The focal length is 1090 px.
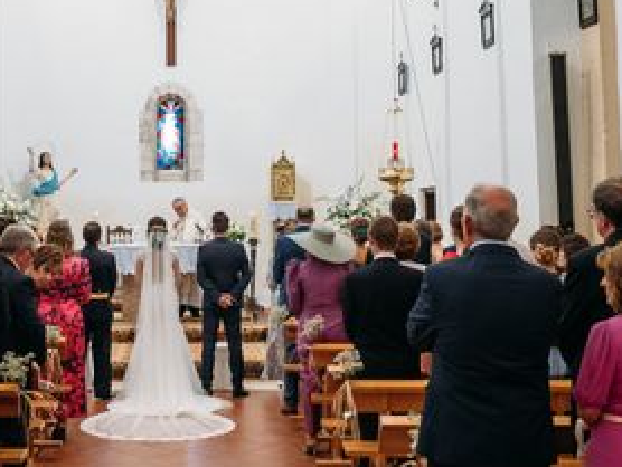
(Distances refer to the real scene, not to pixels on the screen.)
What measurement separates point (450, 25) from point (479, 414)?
831 cm

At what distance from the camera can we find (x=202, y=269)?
32.2 feet

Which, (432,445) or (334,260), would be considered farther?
(334,260)

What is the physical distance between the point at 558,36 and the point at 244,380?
4574 mm

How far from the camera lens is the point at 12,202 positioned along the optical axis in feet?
45.0

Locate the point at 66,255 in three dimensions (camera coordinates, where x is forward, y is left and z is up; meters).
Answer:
(8.24, 1.87, -0.18)

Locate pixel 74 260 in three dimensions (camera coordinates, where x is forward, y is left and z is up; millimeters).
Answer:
(8334, 1819, -215)

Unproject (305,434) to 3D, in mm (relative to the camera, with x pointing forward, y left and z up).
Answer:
(8076, 58, -1435)

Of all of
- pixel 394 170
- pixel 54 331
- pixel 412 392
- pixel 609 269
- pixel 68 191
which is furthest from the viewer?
pixel 68 191

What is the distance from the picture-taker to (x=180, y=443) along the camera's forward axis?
26.2 ft

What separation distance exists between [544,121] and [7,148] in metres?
9.38

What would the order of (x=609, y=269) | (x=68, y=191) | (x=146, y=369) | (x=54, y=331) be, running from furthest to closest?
(x=68, y=191)
(x=146, y=369)
(x=54, y=331)
(x=609, y=269)

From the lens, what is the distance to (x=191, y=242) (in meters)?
14.9

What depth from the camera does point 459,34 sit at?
11.2 m

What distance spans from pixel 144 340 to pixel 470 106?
392 cm

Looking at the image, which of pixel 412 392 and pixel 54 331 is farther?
pixel 54 331

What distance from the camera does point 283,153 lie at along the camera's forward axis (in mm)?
16681

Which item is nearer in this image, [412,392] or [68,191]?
[412,392]

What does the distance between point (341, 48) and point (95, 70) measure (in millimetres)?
3818

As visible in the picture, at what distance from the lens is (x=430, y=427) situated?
397 cm

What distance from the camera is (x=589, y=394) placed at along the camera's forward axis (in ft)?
12.5

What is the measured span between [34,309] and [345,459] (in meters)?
2.39

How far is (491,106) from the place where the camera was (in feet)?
32.9
